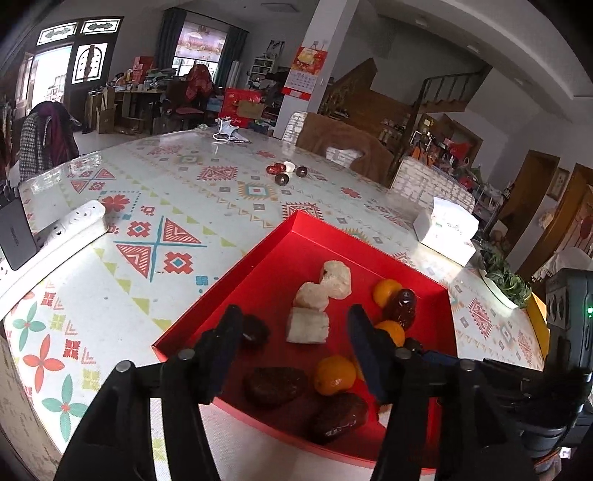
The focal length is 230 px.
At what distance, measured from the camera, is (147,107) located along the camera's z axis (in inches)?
97.56

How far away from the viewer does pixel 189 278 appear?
19.9 cm

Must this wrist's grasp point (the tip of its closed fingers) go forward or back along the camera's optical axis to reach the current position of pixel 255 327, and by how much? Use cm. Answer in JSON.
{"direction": "forward", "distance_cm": 3.0}

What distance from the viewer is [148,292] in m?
0.170

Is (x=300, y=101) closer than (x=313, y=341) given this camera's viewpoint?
No

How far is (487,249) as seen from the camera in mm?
434

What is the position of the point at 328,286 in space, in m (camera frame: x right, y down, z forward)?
(0.032, 0.037, 0.222)

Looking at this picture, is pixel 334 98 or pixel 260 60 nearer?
pixel 334 98

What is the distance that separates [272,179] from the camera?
435mm

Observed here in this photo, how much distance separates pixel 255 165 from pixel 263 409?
1.524 ft

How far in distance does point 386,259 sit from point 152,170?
0.413m

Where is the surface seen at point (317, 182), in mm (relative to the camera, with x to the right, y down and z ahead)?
(49, -151, 498)

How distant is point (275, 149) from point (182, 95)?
10.060ft

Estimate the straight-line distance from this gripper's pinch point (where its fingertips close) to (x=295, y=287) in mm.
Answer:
98

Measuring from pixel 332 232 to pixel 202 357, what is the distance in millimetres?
233

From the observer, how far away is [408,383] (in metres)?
0.059

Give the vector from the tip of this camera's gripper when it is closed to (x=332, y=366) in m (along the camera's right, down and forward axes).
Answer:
(0.026, 0.045, 0.009)

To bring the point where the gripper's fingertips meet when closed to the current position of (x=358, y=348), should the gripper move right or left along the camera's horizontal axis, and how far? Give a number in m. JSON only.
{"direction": "right", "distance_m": 0.029}

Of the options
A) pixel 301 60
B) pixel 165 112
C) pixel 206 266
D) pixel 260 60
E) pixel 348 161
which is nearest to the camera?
pixel 206 266

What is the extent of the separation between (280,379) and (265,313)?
7.3 cm

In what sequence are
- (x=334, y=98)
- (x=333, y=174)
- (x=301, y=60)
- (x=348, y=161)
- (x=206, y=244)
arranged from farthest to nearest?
(x=334, y=98)
(x=301, y=60)
(x=348, y=161)
(x=333, y=174)
(x=206, y=244)

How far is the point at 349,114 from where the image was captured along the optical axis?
325.5 centimetres

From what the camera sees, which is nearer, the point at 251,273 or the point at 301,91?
the point at 251,273

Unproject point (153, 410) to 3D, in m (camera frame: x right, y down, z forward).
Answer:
(-0.095, 0.107, 0.101)

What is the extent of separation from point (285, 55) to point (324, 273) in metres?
6.767

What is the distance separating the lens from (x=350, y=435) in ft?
0.401

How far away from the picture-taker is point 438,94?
3098 millimetres
